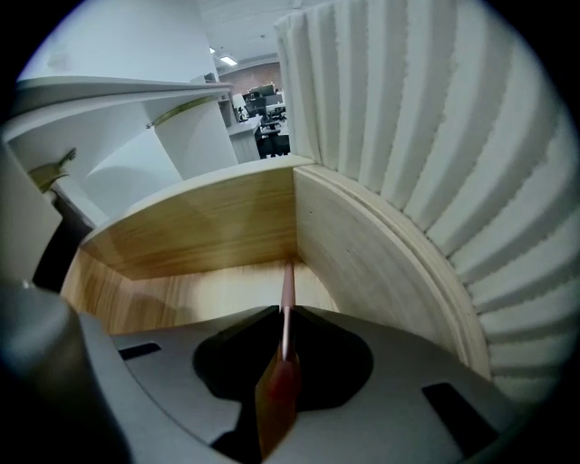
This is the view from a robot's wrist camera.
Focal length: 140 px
What's the camera depth reading for the point at [302, 310]?
9.9 cm.
What's the camera depth reading for the point at [220, 126]?
43.8 cm.
What's the camera depth reading for the point at [270, 133]?
112.5 cm.
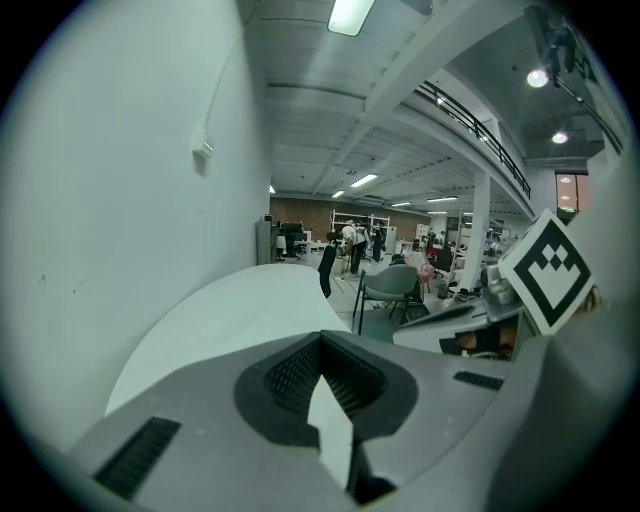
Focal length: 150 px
What's the camera depth reading for the point at [277, 155]?
292.0 cm.
What's the camera depth reading for the point at [264, 132]?
134.6 cm.
What's the camera depth reading for the point at [248, 318]?
41.2 cm.
